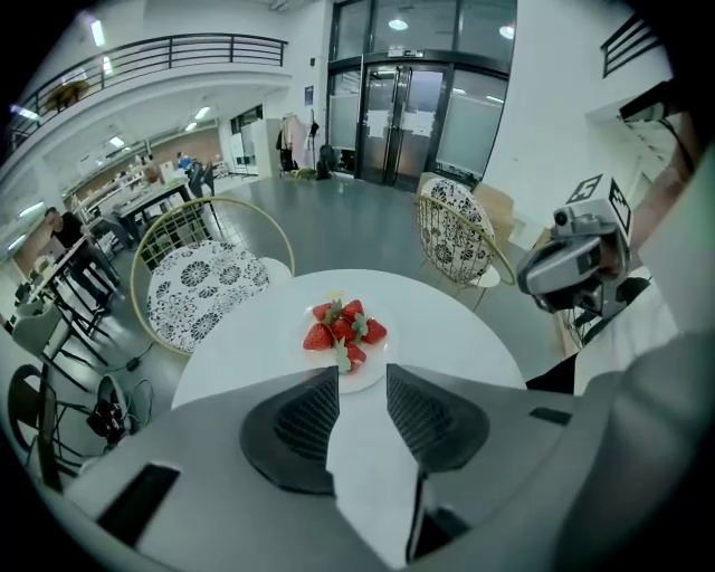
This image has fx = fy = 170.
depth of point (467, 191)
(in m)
Approx. 0.399 m
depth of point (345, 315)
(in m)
Approx. 0.215 m
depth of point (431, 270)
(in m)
Approx. 1.555 m
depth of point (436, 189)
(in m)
Approx. 0.487 m
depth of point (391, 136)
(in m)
Approx. 2.620 m
